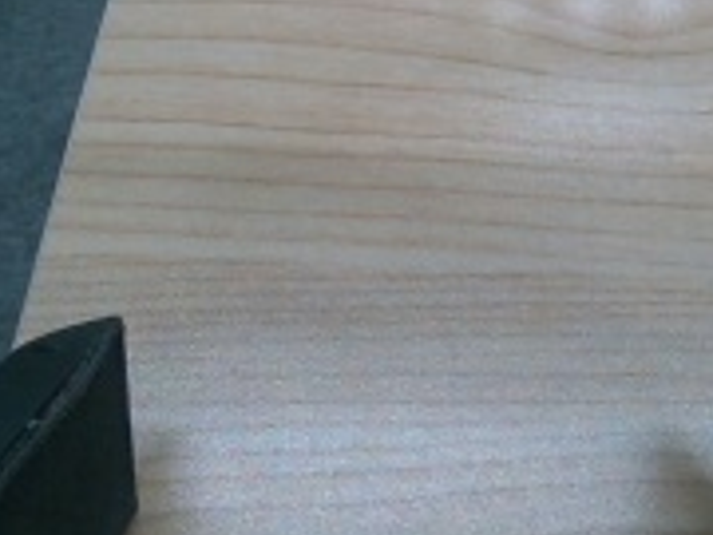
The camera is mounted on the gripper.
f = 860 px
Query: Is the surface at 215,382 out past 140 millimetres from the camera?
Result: No
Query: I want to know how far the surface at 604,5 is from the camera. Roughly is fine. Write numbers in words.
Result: One hundred fifty-three millimetres
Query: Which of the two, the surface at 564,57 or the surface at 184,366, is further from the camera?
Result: The surface at 564,57
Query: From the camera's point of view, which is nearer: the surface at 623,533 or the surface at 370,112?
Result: The surface at 623,533
